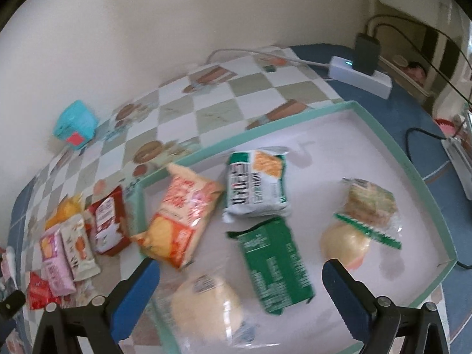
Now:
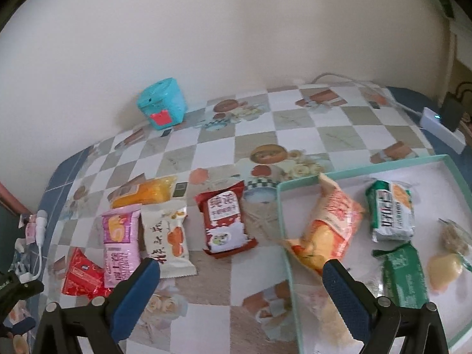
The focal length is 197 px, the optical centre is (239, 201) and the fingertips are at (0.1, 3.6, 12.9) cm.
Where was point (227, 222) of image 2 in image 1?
[107, 225]
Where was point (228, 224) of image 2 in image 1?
[107, 227]
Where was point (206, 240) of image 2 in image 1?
[95, 243]
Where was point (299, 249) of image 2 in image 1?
[141, 243]
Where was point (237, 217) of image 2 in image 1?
[113, 219]
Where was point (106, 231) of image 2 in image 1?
[41, 251]
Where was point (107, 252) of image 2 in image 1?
[46, 267]
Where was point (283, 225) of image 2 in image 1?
[141, 221]
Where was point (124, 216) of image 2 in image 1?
[50, 236]
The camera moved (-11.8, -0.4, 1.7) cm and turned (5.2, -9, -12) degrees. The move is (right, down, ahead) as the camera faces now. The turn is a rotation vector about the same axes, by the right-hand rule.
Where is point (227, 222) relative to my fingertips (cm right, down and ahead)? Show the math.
Match in image 1: (107, 225)
Lens distortion: too large to triangulate
Estimated depth: about 19.7 cm
Right of the camera = (x - centre x) * depth / focal length = (227 - 239) * 19.7 / 197 = -1.2 cm
Down from the camera = (y - centre y) * depth / focal length = (222 - 201) * 19.7 / 197 = 2.1 cm
Offset = (right, down, depth) - fingertips = (-1.2, 2.1, 19.7) - (0.1, 3.6, 12.9) = (-1.3, -1.5, 6.8) cm
Would closing now pinch that exact spot? no
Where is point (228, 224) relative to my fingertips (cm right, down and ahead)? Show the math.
Match in image 1: (107, 227)
Lens distortion: too large to triangulate
Estimated depth: about 19.5 cm
Right of the camera = (x - centre x) * depth / focal length = (228 - 239) * 19.5 / 197 = -1.1 cm
Down from the camera = (y - centre y) * depth / focal length = (224 - 201) * 19.5 / 197 = 2.3 cm
Offset = (right, down, depth) - fingertips = (-1.1, 2.3, 19.5) - (0.1, 3.6, 12.9) = (-1.2, -1.3, 6.6) cm
Would closing now pinch that exact spot? no
